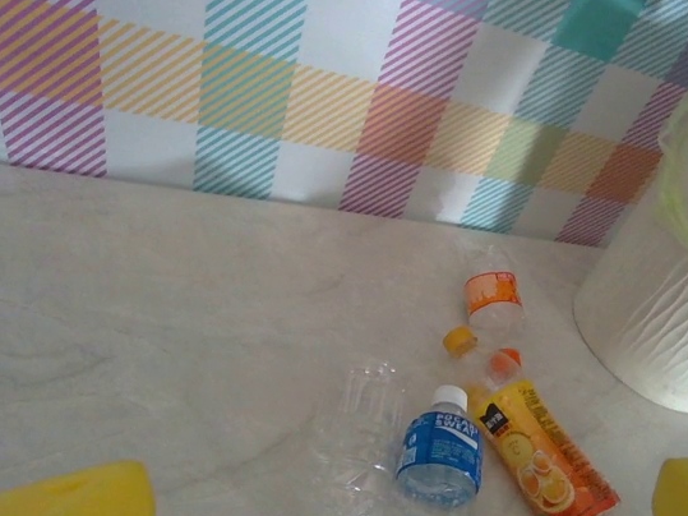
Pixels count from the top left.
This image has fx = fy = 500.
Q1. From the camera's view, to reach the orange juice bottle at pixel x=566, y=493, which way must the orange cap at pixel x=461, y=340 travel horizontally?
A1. right

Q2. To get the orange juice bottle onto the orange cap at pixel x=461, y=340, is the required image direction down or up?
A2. up

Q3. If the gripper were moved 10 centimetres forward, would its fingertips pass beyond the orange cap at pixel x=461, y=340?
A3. no

